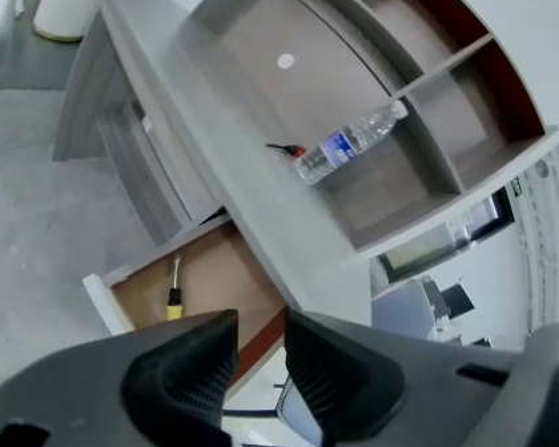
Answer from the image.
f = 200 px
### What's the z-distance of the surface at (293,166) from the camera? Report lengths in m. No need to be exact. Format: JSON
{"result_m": 0.37}

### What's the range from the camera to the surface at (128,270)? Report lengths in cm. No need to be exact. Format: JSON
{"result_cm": 17}

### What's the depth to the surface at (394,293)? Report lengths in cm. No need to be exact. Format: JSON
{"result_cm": 60}

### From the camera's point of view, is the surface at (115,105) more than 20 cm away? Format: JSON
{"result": true}

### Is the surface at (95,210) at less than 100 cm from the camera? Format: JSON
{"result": true}

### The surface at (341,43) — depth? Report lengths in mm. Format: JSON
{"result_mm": 416}

